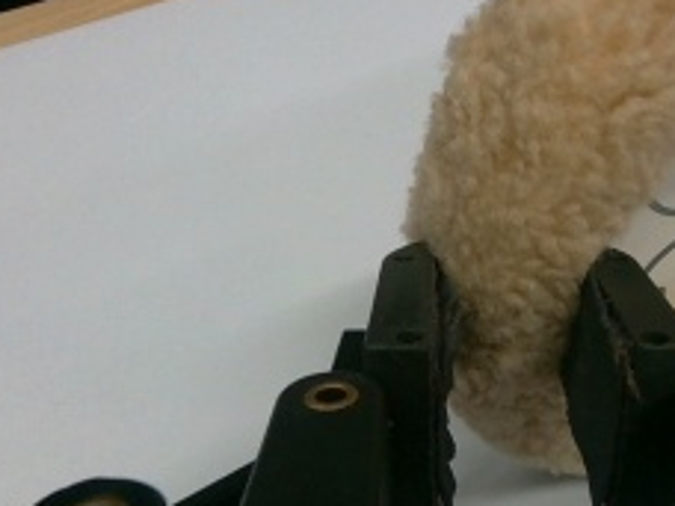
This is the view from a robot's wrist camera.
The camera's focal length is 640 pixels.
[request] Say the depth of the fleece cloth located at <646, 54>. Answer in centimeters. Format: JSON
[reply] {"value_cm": 7.7}
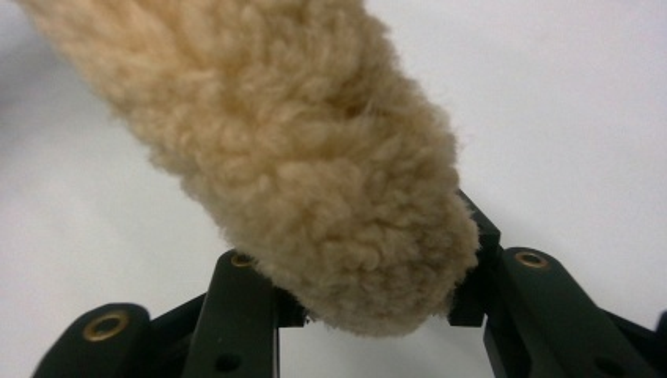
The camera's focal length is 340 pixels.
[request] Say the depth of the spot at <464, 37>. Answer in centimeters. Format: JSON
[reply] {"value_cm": 24.7}
